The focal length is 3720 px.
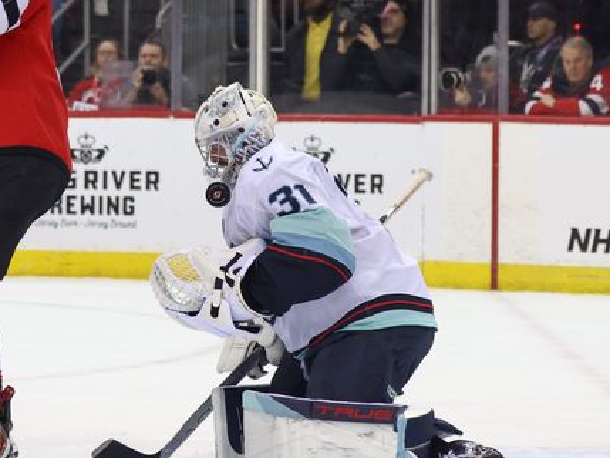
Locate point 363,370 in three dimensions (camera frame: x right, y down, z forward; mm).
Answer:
(108, 261, 6888)

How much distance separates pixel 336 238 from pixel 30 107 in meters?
0.68

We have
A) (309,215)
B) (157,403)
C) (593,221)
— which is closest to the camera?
(309,215)

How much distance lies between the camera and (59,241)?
16.2m

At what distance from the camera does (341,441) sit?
6.81 m

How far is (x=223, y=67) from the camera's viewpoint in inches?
644

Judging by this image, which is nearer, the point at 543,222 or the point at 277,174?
the point at 277,174

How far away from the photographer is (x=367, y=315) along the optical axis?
697 cm

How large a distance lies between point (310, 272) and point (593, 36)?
9.07 m

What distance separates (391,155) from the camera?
15493mm

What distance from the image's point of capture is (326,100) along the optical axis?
52.5 feet

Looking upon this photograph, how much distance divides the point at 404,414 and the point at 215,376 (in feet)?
12.3

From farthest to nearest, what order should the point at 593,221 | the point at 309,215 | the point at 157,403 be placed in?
the point at 593,221 → the point at 157,403 → the point at 309,215

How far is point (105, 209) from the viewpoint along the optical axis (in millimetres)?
16142

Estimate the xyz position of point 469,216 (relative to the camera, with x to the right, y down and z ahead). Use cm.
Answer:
(68, -5, 1534)

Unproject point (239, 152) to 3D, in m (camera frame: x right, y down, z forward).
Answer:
(-0.12, -0.14, 6.99)

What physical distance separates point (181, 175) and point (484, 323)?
10.7ft

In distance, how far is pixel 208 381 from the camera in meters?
10.2

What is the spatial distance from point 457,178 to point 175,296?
8733 mm

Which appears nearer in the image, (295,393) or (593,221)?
(295,393)

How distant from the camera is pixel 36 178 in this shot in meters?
6.94

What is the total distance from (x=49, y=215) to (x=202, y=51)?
104 cm

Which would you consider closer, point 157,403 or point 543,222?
point 157,403
